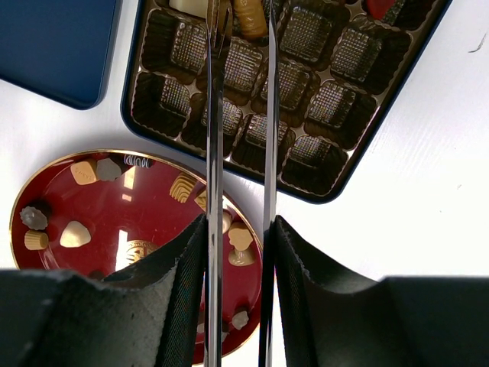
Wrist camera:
Does the part of the red plate near x=133, y=208 fall inside the left half of the frame?
yes
If someone crossed the blue lid near x=56, y=42 over to the gripper's opposite side, would it move right or left as seen by the camera?
right
